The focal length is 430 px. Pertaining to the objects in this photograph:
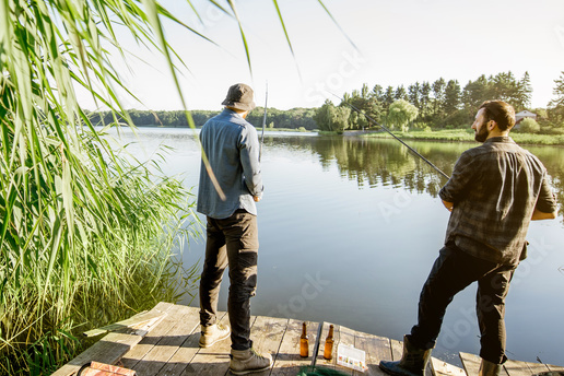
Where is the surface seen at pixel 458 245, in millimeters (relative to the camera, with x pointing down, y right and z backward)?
(320, 988, -2949)

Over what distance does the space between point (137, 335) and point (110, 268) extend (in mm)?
612

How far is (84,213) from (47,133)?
53cm

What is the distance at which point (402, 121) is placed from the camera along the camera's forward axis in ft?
135

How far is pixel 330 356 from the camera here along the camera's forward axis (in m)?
3.10

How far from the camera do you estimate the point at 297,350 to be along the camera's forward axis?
320cm

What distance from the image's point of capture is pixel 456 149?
31436 mm

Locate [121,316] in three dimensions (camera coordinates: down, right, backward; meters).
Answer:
(1.30, -1.65, -4.20)

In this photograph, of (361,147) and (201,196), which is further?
(361,147)

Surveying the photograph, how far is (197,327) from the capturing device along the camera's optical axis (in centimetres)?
326

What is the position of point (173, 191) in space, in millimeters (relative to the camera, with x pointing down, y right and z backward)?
(45, -1433, -5331)

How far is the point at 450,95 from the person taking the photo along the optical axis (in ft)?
165

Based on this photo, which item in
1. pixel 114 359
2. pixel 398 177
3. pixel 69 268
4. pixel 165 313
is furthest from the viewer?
pixel 398 177

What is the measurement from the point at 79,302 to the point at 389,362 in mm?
2653

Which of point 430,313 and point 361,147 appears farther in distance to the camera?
point 361,147

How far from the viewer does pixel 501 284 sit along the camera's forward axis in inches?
114

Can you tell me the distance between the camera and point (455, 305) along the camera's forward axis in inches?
272

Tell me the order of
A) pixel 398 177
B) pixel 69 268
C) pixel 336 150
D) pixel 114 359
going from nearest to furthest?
pixel 69 268 → pixel 114 359 → pixel 398 177 → pixel 336 150

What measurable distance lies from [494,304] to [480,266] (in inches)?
8.9

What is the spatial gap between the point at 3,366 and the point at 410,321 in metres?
4.85

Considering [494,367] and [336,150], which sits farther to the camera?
[336,150]

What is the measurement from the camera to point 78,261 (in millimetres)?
2421

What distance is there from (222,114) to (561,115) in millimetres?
42182
